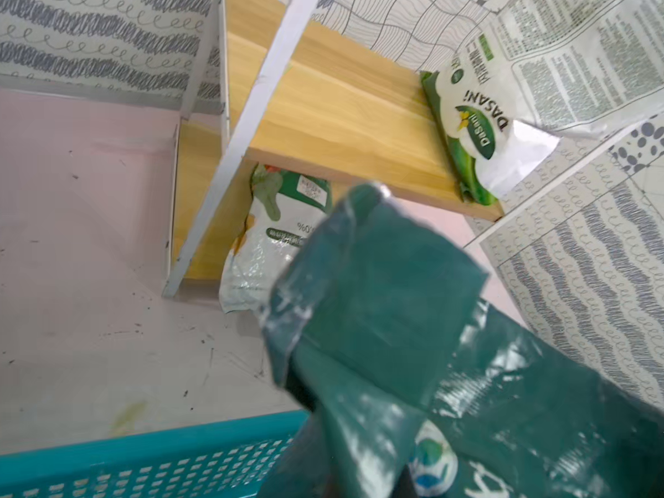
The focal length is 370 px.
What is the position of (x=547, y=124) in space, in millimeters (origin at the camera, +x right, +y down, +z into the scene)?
(182, -98, 292)

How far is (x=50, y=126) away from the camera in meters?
0.418

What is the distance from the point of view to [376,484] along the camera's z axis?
68mm

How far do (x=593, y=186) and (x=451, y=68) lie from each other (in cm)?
42.6

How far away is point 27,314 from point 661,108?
20.50 inches

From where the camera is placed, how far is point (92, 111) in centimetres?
45.1

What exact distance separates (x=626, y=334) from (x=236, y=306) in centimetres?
65.5

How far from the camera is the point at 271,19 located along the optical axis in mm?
337

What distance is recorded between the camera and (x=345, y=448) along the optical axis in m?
0.070

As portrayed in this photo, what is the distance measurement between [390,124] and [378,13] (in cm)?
29.5

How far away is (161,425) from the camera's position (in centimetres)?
33.8

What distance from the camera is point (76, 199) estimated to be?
0.395 metres

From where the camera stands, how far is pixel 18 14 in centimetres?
39.4

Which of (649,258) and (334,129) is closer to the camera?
(334,129)

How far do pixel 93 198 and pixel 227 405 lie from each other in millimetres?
238

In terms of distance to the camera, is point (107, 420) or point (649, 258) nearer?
point (107, 420)

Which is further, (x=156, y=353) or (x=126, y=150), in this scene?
(x=126, y=150)

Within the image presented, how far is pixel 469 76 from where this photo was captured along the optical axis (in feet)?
1.146

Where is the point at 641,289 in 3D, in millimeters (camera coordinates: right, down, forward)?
(521, 64, 581)

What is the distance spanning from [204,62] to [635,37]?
0.401 m

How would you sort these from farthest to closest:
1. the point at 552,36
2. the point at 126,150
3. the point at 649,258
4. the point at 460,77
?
the point at 649,258 → the point at 126,150 → the point at 460,77 → the point at 552,36

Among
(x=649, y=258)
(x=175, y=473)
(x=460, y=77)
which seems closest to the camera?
(x=175, y=473)

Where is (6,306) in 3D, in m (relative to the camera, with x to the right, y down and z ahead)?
(-0.258, 0.042, 0.328)
